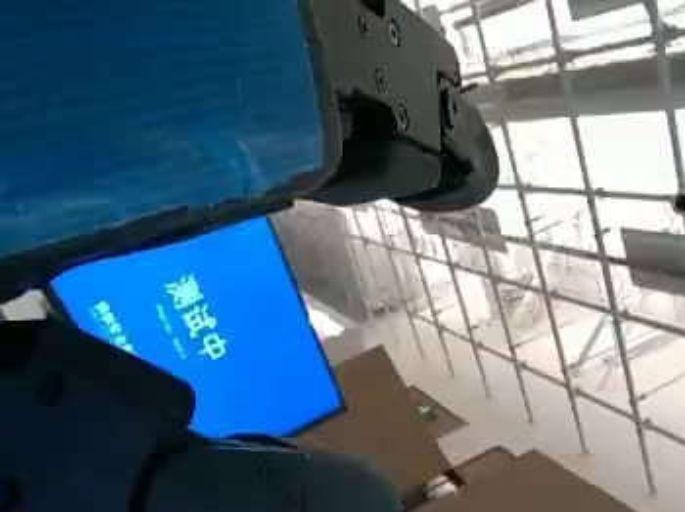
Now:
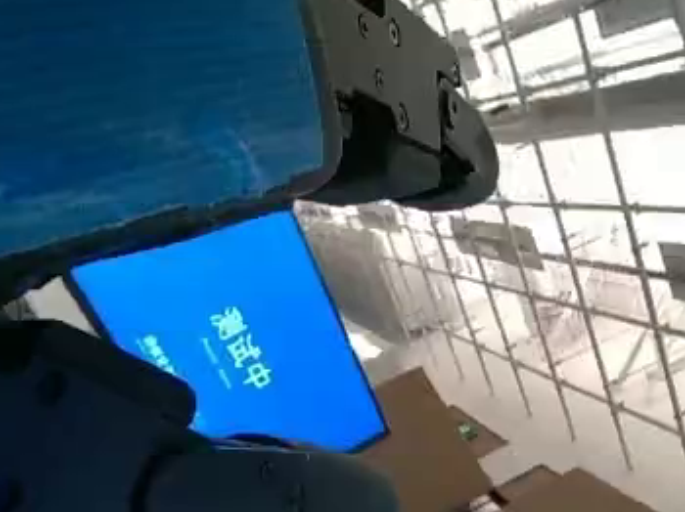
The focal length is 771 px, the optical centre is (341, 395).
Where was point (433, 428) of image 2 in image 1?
[393, 409]
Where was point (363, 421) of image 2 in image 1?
[320, 397]
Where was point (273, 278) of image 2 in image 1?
[231, 247]
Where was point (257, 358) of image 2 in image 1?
[213, 329]
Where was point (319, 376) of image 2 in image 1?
[277, 349]
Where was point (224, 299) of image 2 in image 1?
[180, 268]
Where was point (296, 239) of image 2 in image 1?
hidden
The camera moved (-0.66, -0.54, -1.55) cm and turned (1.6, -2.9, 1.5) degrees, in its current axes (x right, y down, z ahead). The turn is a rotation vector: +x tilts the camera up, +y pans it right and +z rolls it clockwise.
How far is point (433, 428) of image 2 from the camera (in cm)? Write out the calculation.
Same point in image 1: (393, 409)
Lens distortion: small
With the camera's turn undone = (393, 409) rotated by (-1.6, 2.9, -1.5) degrees = (433, 429)
Shift in y = 429 - 428 = 1 px, too small to triangulate
Estimated depth ≈ 322.8 cm
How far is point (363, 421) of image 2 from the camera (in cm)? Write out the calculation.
Same point in image 1: (320, 397)
Lens distortion: small
With the camera's turn undone = (320, 397) rotated by (-1.6, 2.9, -1.5) degrees = (359, 419)
Shift in x = 359 - 363 = -4 px, too small to triangulate
Estimated depth ≈ 127.5 cm
